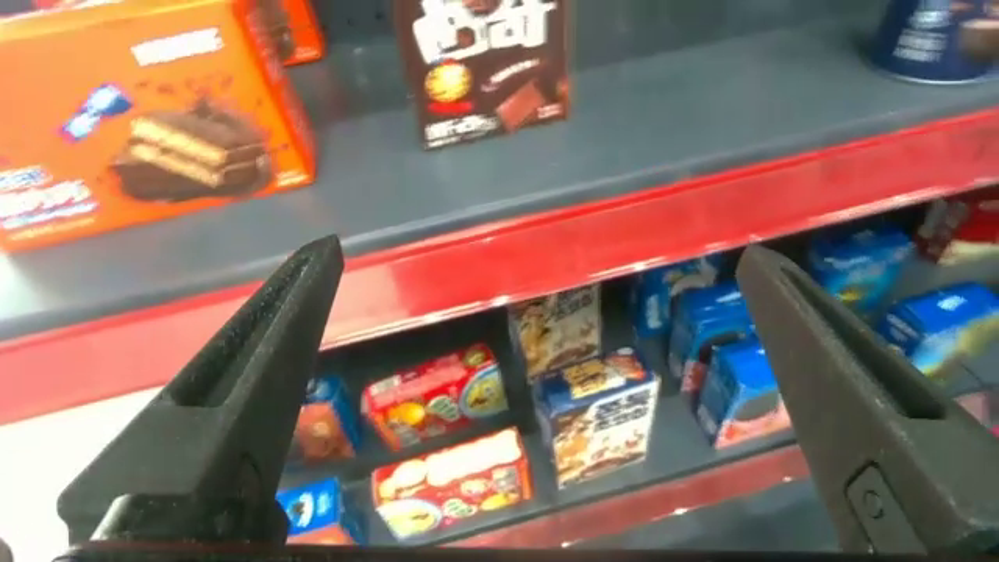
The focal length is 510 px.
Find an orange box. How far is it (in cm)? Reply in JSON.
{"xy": [139, 117], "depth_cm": 24.0}
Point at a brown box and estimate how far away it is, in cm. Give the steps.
Location: (476, 71)
Edges: (408, 74), (567, 74)
Apparent size = 567 − 408 = 159 px
Actual size ≈ 8.8 cm
Distance = focal length × actual size ÷ apparent size = 510 × 8.8 ÷ 159 = 28.2 cm
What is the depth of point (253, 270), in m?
0.246
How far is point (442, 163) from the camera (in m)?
0.287
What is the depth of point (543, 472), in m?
0.552
